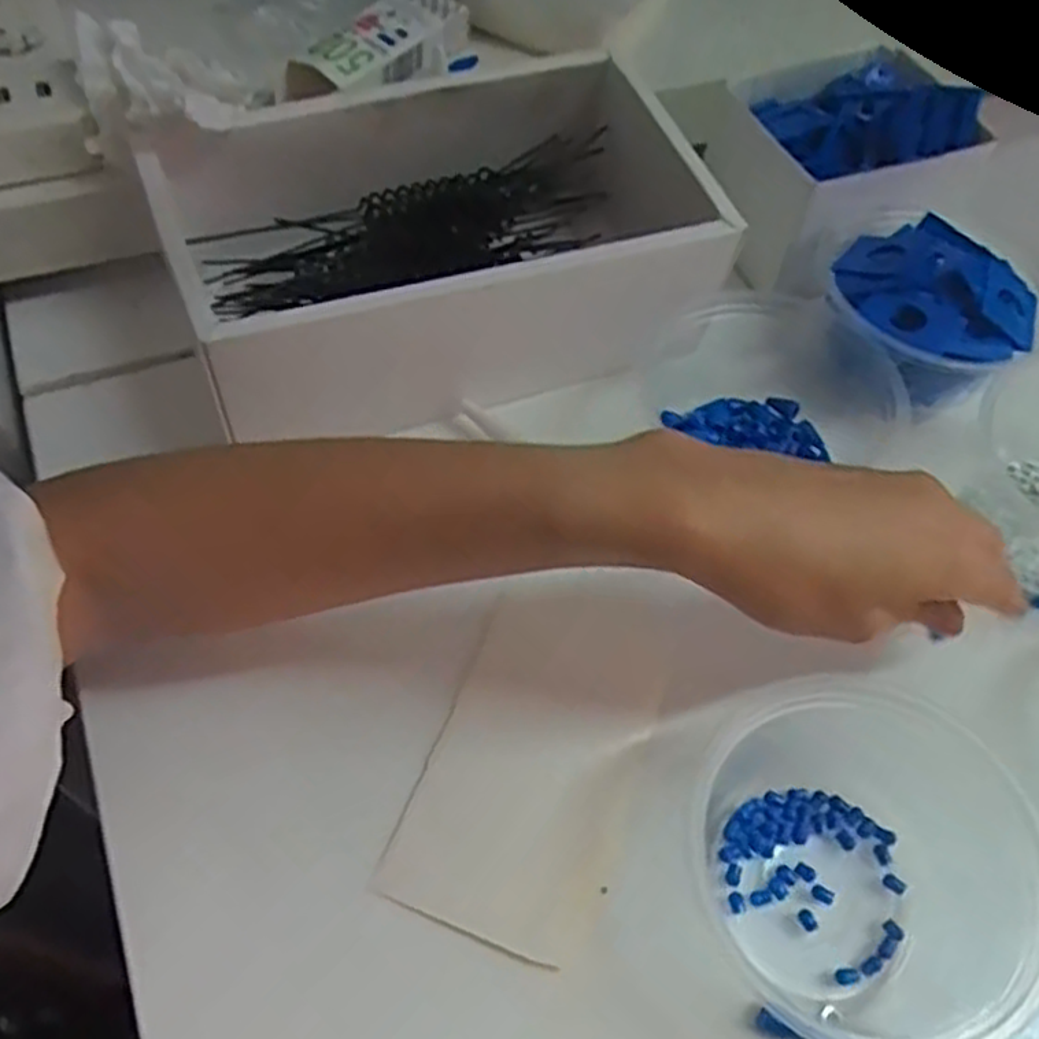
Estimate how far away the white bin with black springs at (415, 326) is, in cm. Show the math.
Edge pixels: (187, 315), (733, 205)
Actual span ≈ 26.4 cm
Span in pixels = √((733 - 187)² + (315 - 205)²) = 557 px
Focal length ≈ 910 px
Distance = focal length · actual span / span in pixels = 910 · 26.4 / 557 = 43.1 cm
